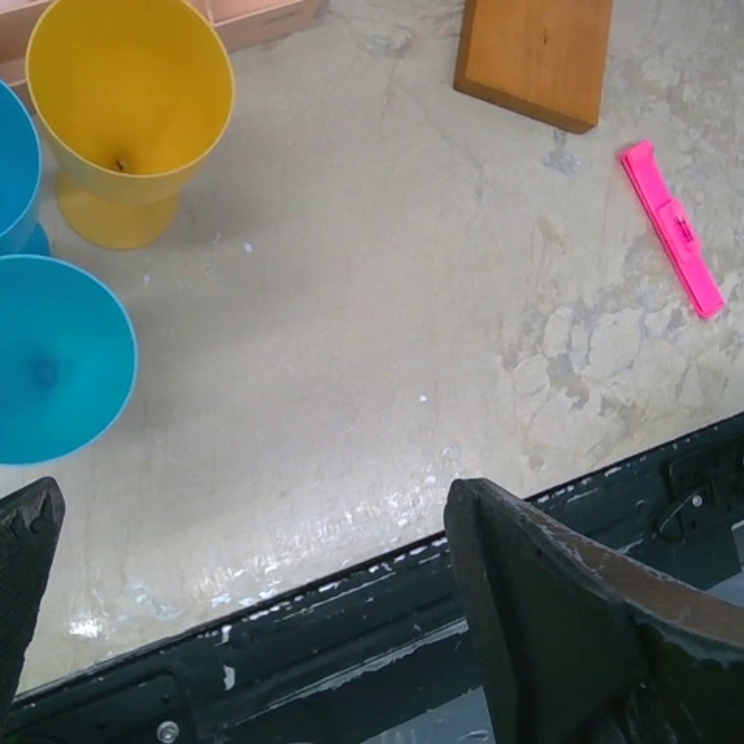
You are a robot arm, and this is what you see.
In the photo, the yellow cup is found to the left of the gripper.
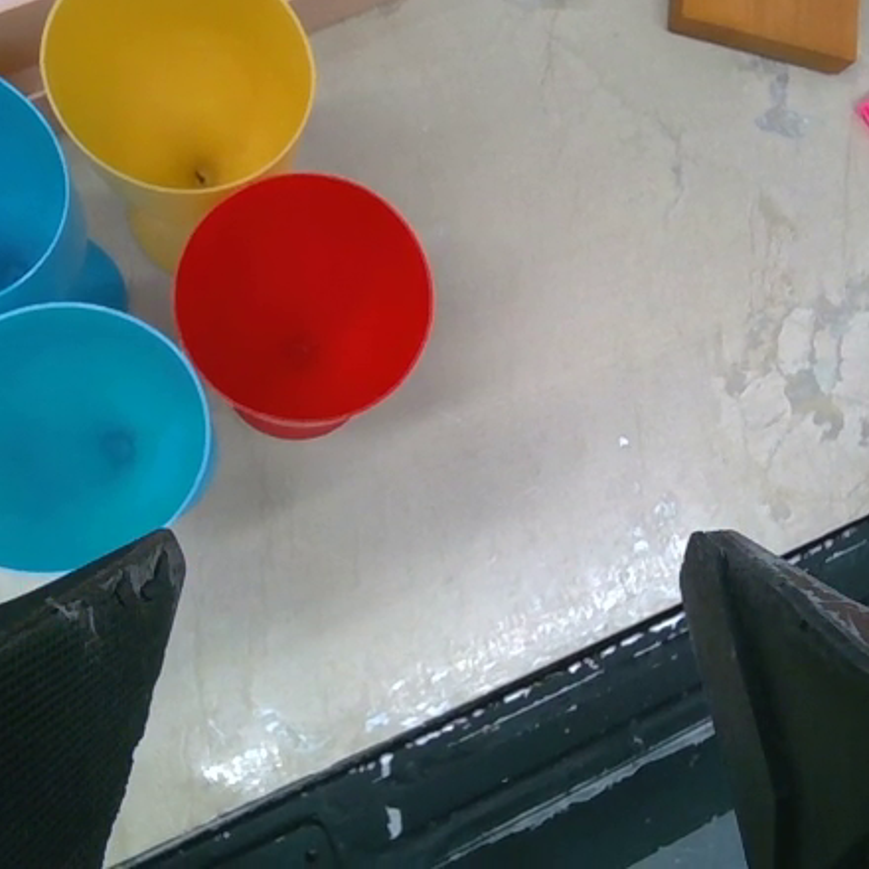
In the photo, the yellow cup is found to the left of the gripper.
